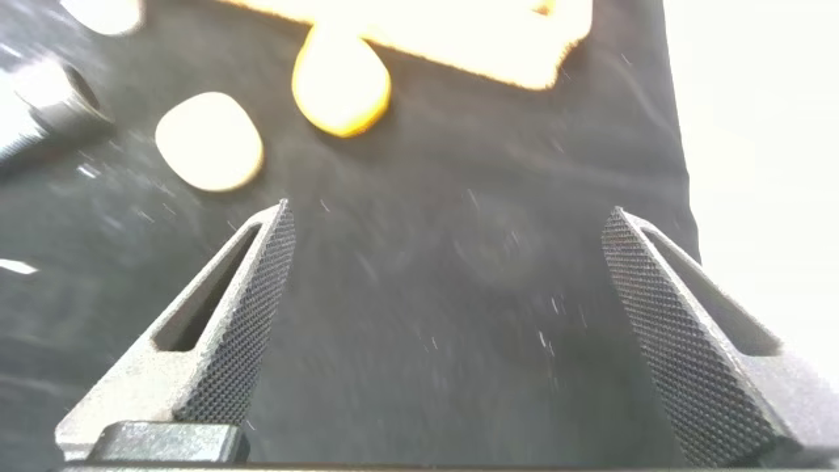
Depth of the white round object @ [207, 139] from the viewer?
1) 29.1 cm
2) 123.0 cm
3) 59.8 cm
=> 1
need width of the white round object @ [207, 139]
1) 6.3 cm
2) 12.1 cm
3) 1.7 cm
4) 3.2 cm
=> 1
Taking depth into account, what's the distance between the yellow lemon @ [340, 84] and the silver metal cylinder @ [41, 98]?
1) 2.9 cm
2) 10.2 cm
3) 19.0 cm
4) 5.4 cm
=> 3
